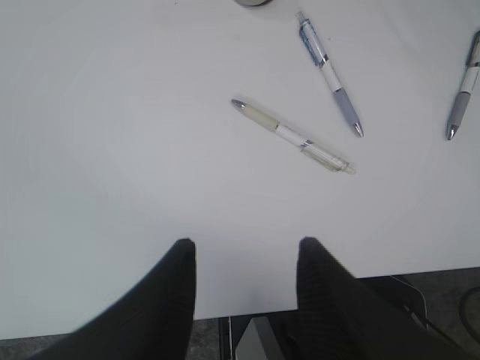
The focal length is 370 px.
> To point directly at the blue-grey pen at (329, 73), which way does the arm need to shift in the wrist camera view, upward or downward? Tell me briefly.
Nudge it up.
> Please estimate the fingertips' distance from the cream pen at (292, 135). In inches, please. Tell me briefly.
10.7 in.
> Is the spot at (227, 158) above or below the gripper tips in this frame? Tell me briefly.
In the frame, the spot at (227, 158) is above the gripper tips.
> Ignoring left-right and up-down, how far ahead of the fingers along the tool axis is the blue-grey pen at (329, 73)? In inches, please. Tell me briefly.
11.8 in along the approach axis.
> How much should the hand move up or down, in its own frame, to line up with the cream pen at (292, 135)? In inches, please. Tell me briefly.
Move the gripper 1.2 in down.
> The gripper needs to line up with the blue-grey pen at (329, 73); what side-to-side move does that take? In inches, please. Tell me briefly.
3.5 in right.
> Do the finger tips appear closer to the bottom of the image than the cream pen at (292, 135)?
Yes.
